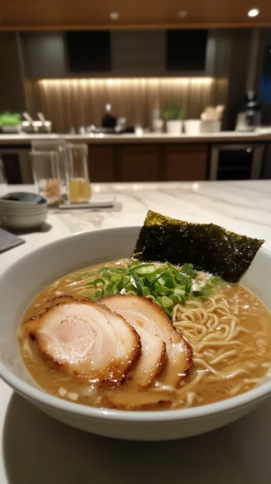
Can you estimate how long the nori seaweed sheet is (cm)? Number only.
10
From the camera's point of view, which is nearer: the sliced chashu pork at 86,340 or the nori seaweed sheet?
sliced chashu pork
So how long's the sliced chashu pork at 86,340 (cm)? Number only.
8
